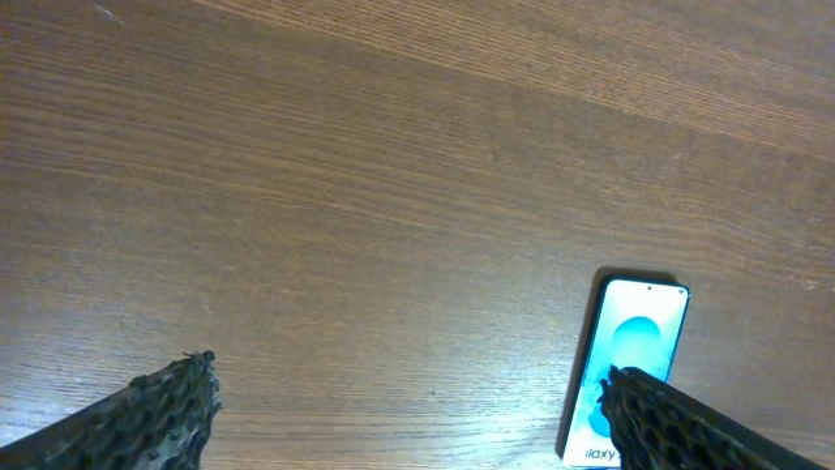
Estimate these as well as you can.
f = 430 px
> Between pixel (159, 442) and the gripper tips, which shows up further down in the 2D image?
Pixel (159, 442)
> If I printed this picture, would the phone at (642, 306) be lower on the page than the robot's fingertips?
No
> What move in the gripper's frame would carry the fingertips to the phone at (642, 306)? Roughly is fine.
171 millimeters to the right, then 117 millimeters down, then 194 millimeters forward
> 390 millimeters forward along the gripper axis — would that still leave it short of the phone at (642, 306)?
No
